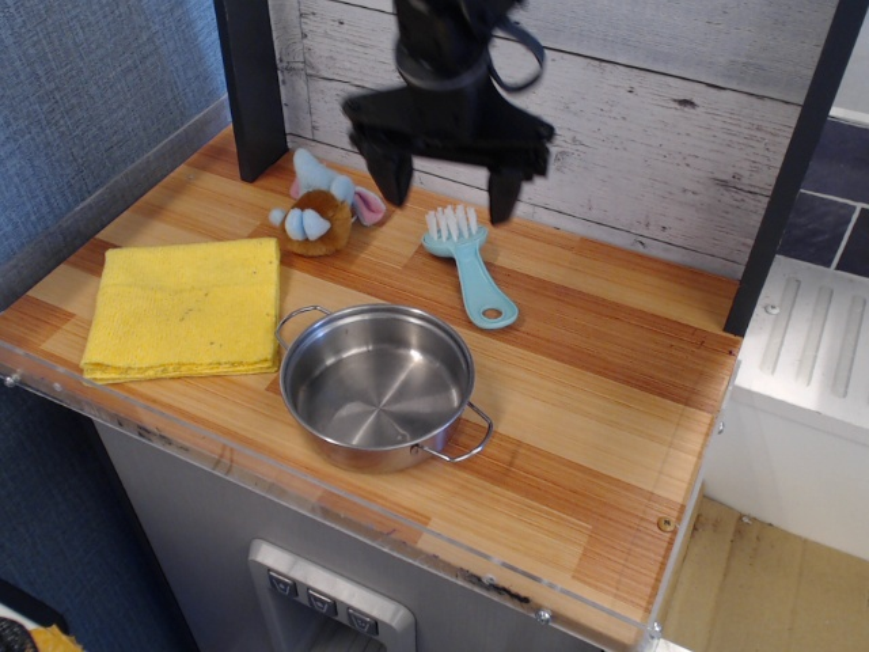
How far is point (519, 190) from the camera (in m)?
0.408
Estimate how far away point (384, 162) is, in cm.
41.2
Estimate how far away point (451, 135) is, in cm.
38.5
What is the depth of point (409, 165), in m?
0.450
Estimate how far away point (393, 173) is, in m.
0.419
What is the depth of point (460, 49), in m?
0.338
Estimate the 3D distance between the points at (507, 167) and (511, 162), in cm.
0.3
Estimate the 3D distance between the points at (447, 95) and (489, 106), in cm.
3.8
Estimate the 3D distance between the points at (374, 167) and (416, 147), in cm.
2.4
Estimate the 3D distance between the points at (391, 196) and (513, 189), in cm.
7.1
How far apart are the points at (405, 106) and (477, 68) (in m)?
0.059
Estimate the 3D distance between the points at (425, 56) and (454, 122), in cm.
4.1
